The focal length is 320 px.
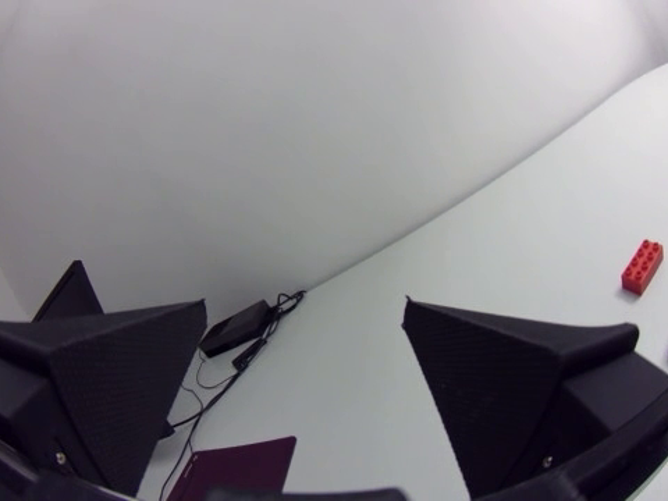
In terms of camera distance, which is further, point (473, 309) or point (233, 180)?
point (233, 180)

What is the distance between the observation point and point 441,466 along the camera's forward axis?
0.236 metres

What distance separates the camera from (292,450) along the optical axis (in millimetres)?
367

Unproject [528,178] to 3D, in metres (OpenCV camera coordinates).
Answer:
(0.438, -0.148, 0.597)

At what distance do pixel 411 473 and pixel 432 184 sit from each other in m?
0.654

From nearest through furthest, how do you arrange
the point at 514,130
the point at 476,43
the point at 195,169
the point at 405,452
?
the point at 405,452, the point at 476,43, the point at 514,130, the point at 195,169

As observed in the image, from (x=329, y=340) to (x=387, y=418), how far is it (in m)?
0.270

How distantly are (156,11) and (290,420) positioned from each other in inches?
42.47

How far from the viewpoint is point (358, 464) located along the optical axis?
0.972 ft

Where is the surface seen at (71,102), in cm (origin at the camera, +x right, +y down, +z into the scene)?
(-94.2, -52.4, 75.2)

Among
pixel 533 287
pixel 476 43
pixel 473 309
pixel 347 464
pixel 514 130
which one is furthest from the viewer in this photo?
pixel 514 130

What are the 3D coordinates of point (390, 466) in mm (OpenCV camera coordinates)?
(64, 226, 270)

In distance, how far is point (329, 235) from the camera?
0.844m

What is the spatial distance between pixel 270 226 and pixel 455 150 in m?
0.527

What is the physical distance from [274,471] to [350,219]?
0.617m

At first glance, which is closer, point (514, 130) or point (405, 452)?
point (405, 452)

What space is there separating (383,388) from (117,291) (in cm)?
112.5

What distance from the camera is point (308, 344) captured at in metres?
0.627

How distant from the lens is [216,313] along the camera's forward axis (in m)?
1.004

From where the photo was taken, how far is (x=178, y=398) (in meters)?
0.730

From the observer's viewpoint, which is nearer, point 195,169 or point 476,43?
point 476,43

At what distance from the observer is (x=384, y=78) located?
0.667m

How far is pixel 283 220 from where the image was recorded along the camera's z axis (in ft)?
2.763
